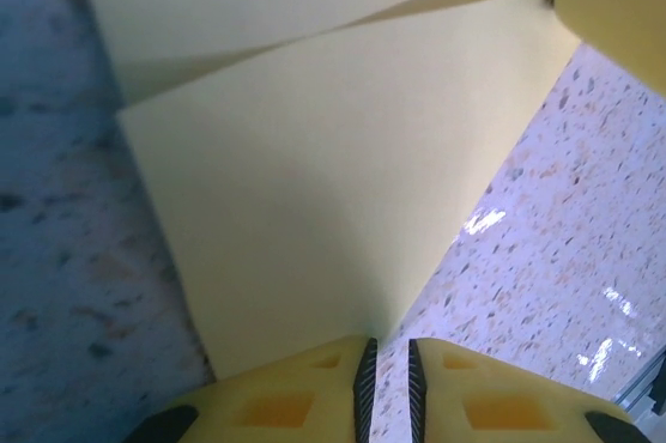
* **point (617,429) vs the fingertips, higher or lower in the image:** lower
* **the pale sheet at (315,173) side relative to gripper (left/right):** left
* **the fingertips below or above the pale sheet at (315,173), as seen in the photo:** below
